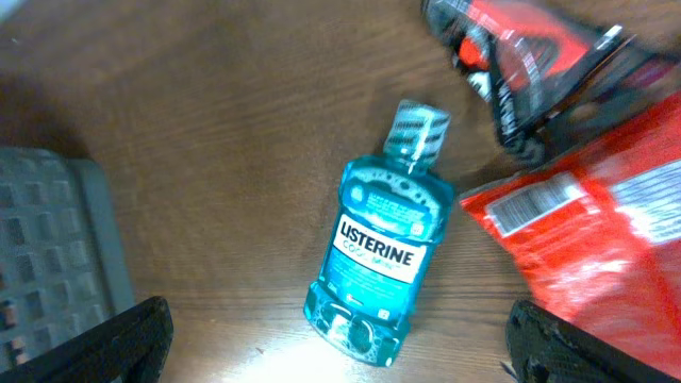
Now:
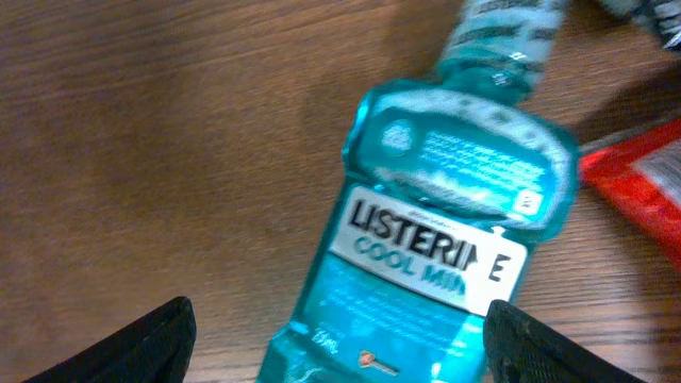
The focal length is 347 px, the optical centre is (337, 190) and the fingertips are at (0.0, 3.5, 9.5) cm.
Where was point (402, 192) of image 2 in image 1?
[360, 220]
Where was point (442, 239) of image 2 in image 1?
[379, 244]
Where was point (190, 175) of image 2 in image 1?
[270, 194]
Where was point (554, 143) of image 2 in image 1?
[430, 199]
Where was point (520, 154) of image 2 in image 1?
[412, 206]
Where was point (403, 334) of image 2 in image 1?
[364, 287]
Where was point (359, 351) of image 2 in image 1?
[346, 293]
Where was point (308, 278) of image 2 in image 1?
[326, 256]
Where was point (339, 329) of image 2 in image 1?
[337, 282]
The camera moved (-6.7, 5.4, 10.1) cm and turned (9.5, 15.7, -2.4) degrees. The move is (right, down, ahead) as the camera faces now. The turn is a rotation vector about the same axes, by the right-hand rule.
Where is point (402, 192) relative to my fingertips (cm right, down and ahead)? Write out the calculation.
Same point in image 1: (360, 220)
Lens distortion: small
Corrected for the turn = (360, 220) rotated by (-9.5, -15.7, 2.4) degrees = (260, 280)
Disparity in x = 260 - 402 = -142 px
Pixels from centre = 260 - 337 = -77 px
Depth = (focal length * move right - pixels from centre * move ahead) / disparity = (347 * (-6.7) - (-77) * 10.1) / (-142) = (-2324.9 - (-777.7)) / (-142) = -1547.2 / (-142) = 10.9 cm
Right of the camera = (x - centre x) * depth / focal length = (402 - 337) * 10.9 / 347 = 2.0 cm
Down from the camera = (y - centre y) * depth / focal length = (192 - 190) * 10.9 / 347 = 0.1 cm
Offset = (right, down, depth) - fingertips = (2.0, 0.1, 10.9) - (0.0, 3.5, 9.5) = (2.0, -3.4, 1.4) cm
Would the fingertips close on that exact spot? no
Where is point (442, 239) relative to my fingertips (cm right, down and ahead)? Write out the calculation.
Same point in image 1: (379, 244)
Lens distortion: small
Corrected for the turn = (379, 244) rotated by (-9.5, -15.7, 2.4) degrees = (279, 306)
Disparity in x = 279 - 442 = -163 px
Pixels from centre = 279 - 337 = -58 px
Depth = (focal length * move right - pixels from centre * move ahead) / disparity = (347 * (-6.7) - (-58) * 10.1) / (-163) = (-2324.9 - (-585.8)) / (-163) = -1739.1 / (-163) = 10.7 cm
Right of the camera = (x - centre x) * depth / focal length = (442 - 337) * 10.7 / 347 = 3.2 cm
Down from the camera = (y - centre y) * depth / focal length = (239 - 190) * 10.7 / 347 = 1.5 cm
Offset = (right, down, depth) - fingertips = (3.2, 1.5, 10.7) - (0.0, 3.5, 9.5) = (3.2, -2.0, 1.2) cm
Would the fingertips close on that exact spot? no
